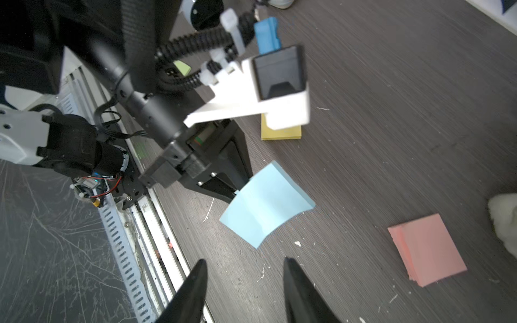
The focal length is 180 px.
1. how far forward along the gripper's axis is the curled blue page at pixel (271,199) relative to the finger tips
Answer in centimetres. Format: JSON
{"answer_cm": 6.6}
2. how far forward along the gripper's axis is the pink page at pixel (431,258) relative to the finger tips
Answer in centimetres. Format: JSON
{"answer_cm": 11.8}
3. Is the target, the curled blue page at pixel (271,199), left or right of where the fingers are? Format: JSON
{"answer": "right"}
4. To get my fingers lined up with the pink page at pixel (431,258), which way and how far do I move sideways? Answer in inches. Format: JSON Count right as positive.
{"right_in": 10.5}
